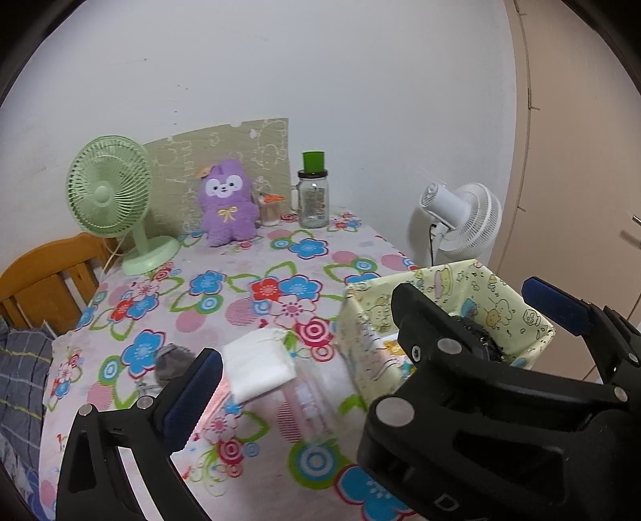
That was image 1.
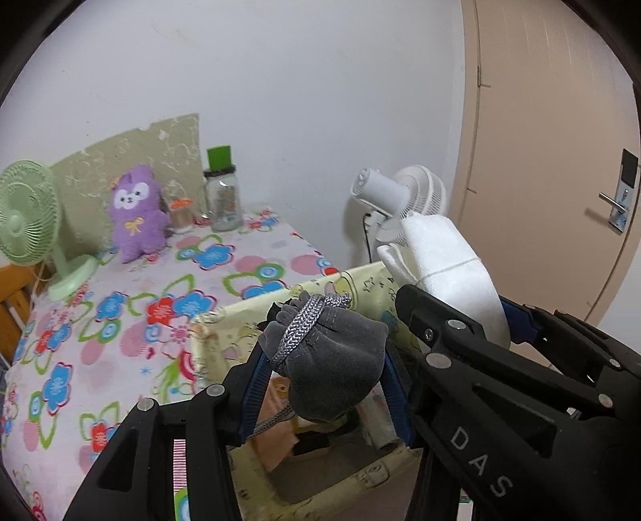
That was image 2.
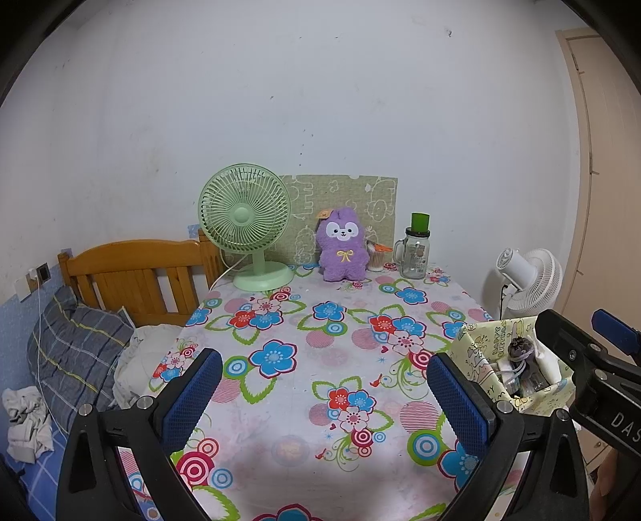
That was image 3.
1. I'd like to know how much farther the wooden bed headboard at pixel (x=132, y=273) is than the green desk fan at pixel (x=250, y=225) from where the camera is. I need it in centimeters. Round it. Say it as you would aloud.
twenty-two centimetres
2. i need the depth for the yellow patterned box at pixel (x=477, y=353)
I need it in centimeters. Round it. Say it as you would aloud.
twenty-six centimetres
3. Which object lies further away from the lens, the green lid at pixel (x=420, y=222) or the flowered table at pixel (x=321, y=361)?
the green lid
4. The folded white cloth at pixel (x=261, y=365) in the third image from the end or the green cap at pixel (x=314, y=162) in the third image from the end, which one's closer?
the folded white cloth
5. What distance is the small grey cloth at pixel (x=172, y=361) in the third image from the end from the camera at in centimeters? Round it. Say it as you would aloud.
twenty-four centimetres
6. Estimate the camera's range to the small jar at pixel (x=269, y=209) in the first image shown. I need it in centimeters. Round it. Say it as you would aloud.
sixty centimetres
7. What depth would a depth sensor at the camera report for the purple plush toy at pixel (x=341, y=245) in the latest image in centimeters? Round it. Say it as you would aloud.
sixty-six centimetres
